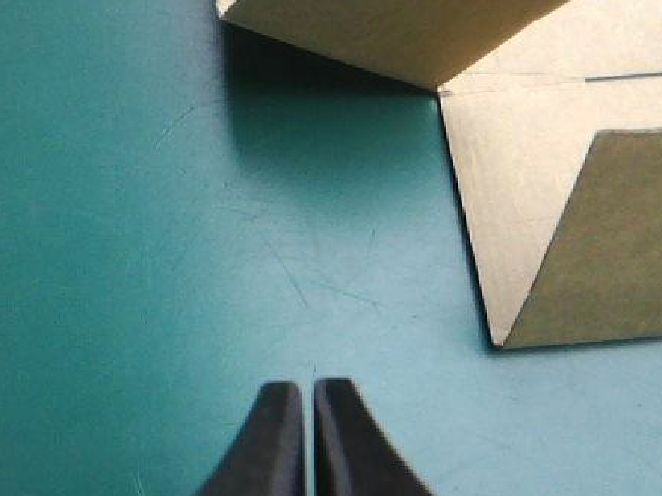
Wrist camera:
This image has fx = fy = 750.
- How do the surface at (425, 460) and the surface at (245, 73) compare, which is closer to the camera?
- The surface at (425, 460).
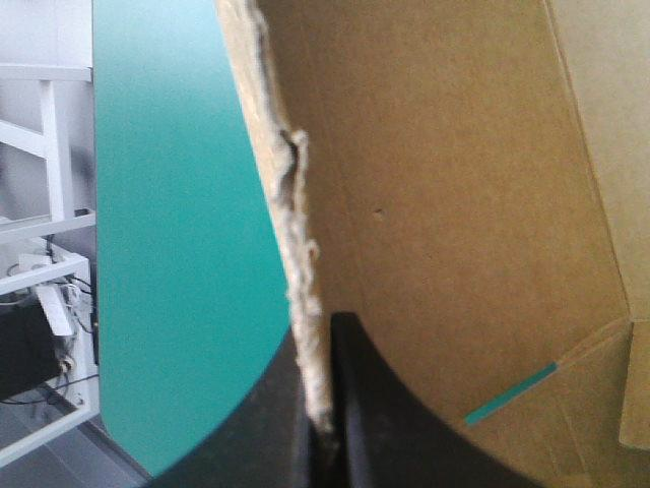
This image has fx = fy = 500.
- How do the surface at (85, 129) and the surface at (137, 130) compare, which is closer to the camera?
- The surface at (137, 130).
